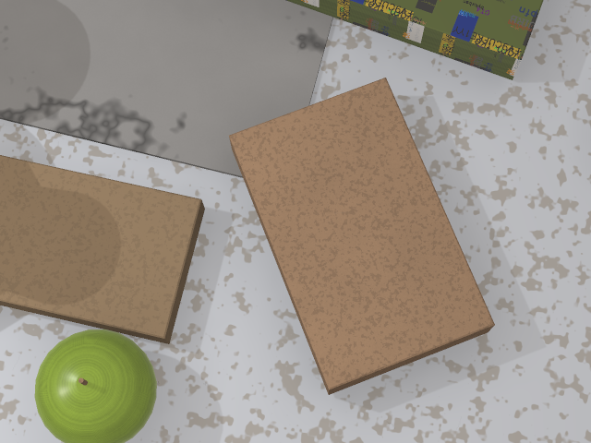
Input: Depth reading at the box at (359, 235) (inches)?
Output: 23.2 inches
Input: Please report the distance between the lens and the point at (150, 438). In inches, please.
Output: 23.3 inches
Input: Is the point at (53, 211) nearer than 52 inches to the camera or not? Answer yes or no.
Output: yes
Input: Depth to the point at (411, 322), please. In inches, please.
Output: 22.7 inches
Input: Camera-to-point at (438, 257) range (inches)?
Output: 23.1 inches
Input: Depth to the point at (147, 132), please. In inches, please.
Output: 25.0 inches
Input: how far between the box at (359, 235) and the point at (207, 268)
In inches, please.
Output: 3.5 inches
